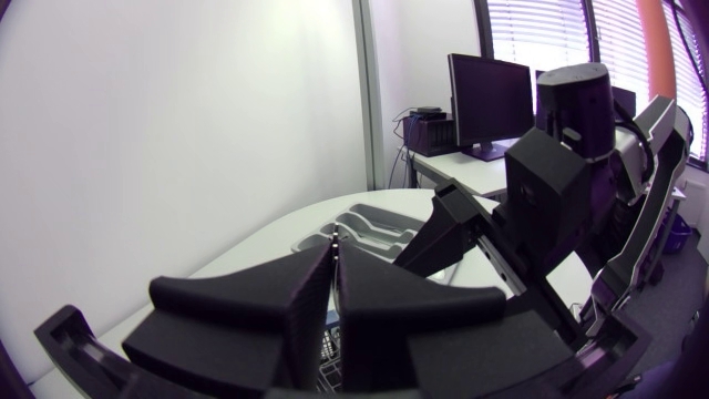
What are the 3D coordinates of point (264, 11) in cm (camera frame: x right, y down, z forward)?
(-26.9, -56.9, 67.5)

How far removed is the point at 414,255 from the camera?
0.517 feet

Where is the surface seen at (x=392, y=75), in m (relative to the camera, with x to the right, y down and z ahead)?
(0.355, -0.765, 1.696)

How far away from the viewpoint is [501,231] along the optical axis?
0.414 ft

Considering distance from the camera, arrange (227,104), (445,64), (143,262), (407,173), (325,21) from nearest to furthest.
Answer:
(143,262)
(227,104)
(325,21)
(407,173)
(445,64)

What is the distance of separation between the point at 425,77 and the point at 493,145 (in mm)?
886

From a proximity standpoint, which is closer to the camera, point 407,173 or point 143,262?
point 143,262

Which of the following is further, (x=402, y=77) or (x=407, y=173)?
(x=402, y=77)

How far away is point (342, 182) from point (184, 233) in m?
0.789

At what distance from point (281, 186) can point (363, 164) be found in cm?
61.4

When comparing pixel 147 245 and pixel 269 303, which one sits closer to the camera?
pixel 269 303

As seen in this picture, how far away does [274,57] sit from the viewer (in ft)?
2.489

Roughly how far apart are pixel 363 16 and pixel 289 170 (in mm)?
634

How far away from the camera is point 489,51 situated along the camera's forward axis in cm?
167.8

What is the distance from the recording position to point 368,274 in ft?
0.213

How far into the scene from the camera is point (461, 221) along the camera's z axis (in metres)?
0.148

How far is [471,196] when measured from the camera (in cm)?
16.4

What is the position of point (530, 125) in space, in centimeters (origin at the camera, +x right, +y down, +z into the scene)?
(114.5, -33.9, 121.0)

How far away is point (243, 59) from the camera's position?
658 millimetres

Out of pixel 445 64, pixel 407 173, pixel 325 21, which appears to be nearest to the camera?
pixel 325 21

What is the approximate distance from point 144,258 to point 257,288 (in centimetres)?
65.6

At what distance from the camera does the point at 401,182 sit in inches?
66.40

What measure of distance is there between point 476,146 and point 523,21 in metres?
1.481
